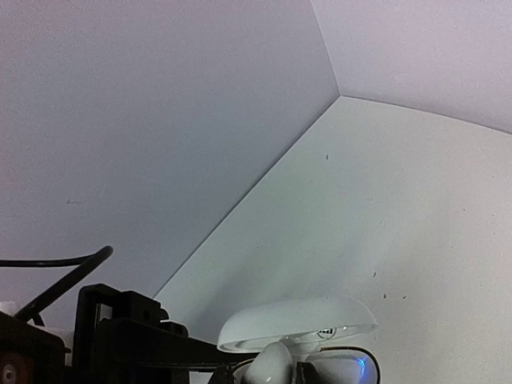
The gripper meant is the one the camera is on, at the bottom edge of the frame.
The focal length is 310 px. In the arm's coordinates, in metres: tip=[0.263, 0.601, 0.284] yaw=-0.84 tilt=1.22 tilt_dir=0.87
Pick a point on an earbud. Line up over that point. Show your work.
Earbud: at (267, 377)
Where the gripper would land: (265, 380)
Gap right in the picture ≈ 0.002 m
Gap up in the picture ≈ 0.001 m
Picture right, in the arm's axes = (cos(yaw), sin(yaw)) = (cos(-0.84), sin(-0.84)) = (0.667, -0.745)
Picture up, in the arm's axes = (-sin(yaw), cos(yaw)) = (0.745, 0.667)
Move = gap right × picture right + gap up × picture up = 0.002 × (0.667, -0.745) + 0.001 × (0.745, 0.667) = (0.002, -0.001) m
Goal = tip + move = (0.263, 0.601) + (0.002, -0.001) = (0.265, 0.600) m
Length of the move = √(0.002² + (-0.001)²) = 0.002 m
Already lined up (within 0.02 m)? 0.002 < 0.02, so yes
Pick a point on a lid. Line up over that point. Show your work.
Lid: at (317, 320)
Where the gripper would land: (265, 380)
Gap right in the picture ≈ 0.020 m
Gap up in the picture ≈ 0.015 m
Picture right, in the arm's axes = (cos(yaw), sin(yaw)) = (cos(-0.84), sin(-0.84)) = (0.667, -0.745)
Picture up, in the arm's axes = (-sin(yaw), cos(yaw)) = (0.745, 0.667)
Move = gap right × picture right + gap up × picture up = 0.020 × (0.667, -0.745) + 0.015 × (0.745, 0.667) = (0.025, -0.005) m
Goal = tip + move = (0.263, 0.601) + (0.025, -0.005) = (0.288, 0.596) m
Length of the move = √(0.025² + (-0.005)²) = 0.025 m
Already lined up (within 0.02 m)? 0.025 ≥ 0.02, so no
